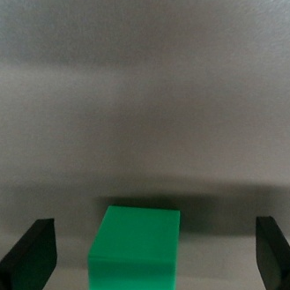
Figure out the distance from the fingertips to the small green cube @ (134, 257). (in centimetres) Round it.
3
